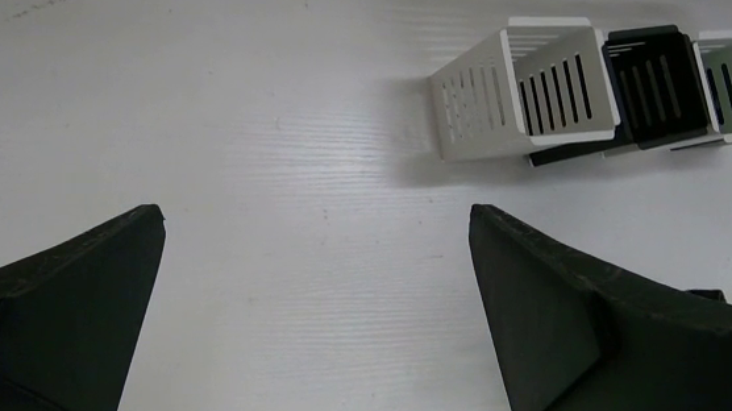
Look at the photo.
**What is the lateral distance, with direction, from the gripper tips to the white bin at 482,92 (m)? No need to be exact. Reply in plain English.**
The lateral move that lines the hand up with the white bin at 482,92 is 0.11 metres right.

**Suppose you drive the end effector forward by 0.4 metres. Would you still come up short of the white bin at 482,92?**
No

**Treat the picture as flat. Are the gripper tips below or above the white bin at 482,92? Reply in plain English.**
In the picture, the gripper tips are below the white bin at 482,92.

